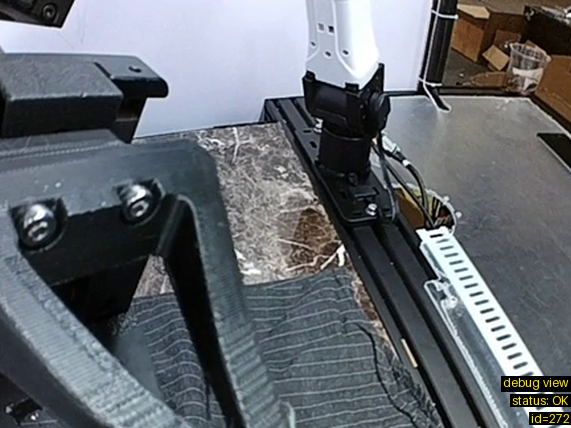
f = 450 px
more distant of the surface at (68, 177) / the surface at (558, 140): The surface at (558, 140).
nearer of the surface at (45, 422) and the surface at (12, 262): The surface at (12, 262).
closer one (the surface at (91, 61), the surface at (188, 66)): The surface at (91, 61).
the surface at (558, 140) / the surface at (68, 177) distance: 80 centimeters.
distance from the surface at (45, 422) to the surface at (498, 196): 56 centimeters.
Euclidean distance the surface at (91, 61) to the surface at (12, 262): 5 centimeters.
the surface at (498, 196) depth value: 55 centimeters.
